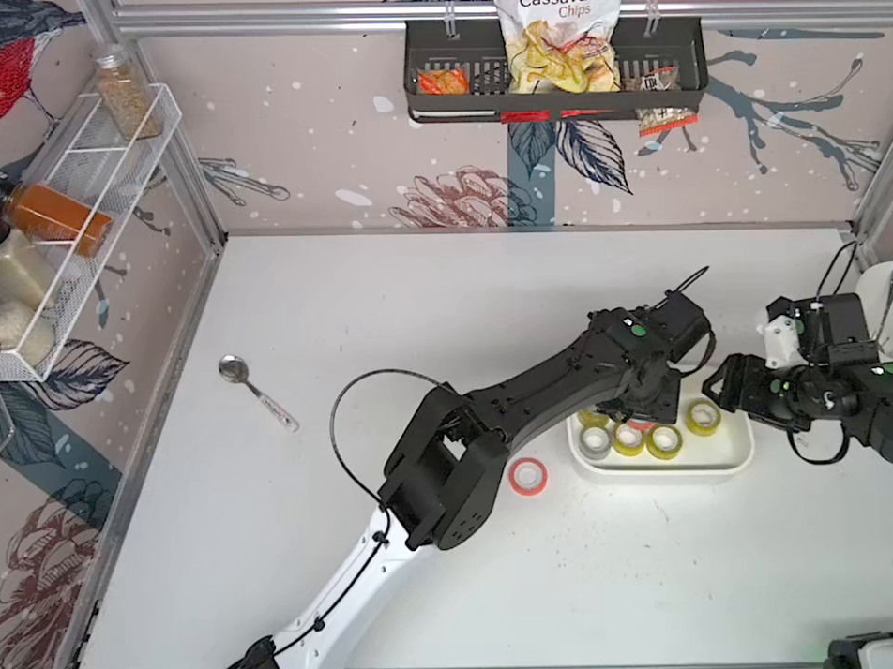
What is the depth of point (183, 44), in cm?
100.5
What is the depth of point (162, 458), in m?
0.967
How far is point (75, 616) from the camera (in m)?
0.866
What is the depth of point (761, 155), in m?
1.185
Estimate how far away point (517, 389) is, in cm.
63.0
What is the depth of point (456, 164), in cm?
118.9
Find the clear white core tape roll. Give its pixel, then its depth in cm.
(596, 442), 95.2 cm
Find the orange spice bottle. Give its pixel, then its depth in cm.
(36, 210), 72.0 cm
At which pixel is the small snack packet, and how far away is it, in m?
(648, 122), 0.913 m
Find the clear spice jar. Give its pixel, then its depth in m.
(129, 90), 0.858 m
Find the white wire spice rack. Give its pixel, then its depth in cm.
(14, 318), 64.4 cm
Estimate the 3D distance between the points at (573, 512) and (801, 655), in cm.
30.3
